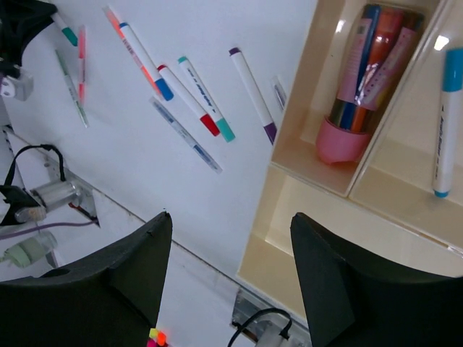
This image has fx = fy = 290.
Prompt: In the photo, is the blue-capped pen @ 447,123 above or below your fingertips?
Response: above

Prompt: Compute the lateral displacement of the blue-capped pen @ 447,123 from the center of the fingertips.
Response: 176mm right

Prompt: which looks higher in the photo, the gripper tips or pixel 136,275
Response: the gripper tips

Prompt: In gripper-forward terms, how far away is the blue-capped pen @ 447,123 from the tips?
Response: 101mm

